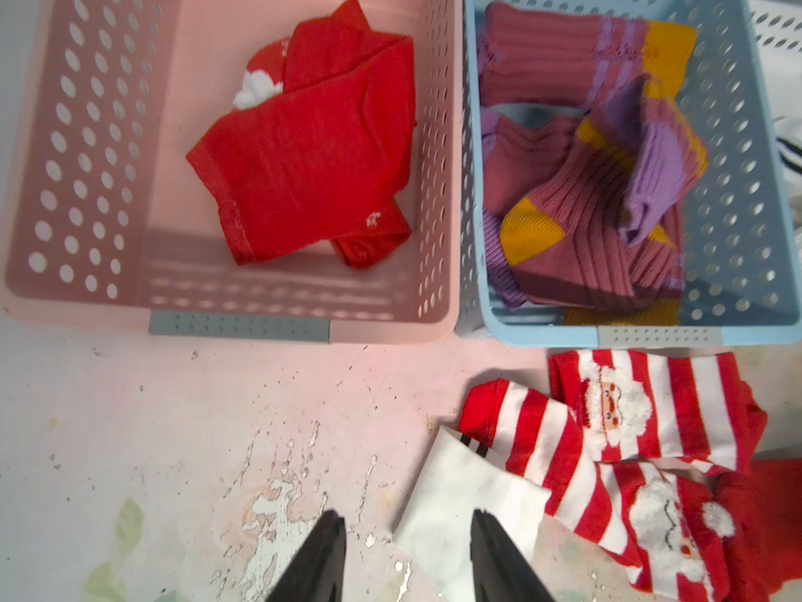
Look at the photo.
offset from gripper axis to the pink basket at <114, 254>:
left by 0.182m, up by 0.029m
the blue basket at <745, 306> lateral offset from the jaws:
right by 0.234m
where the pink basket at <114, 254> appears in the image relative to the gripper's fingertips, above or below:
above
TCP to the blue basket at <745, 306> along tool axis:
0.150m
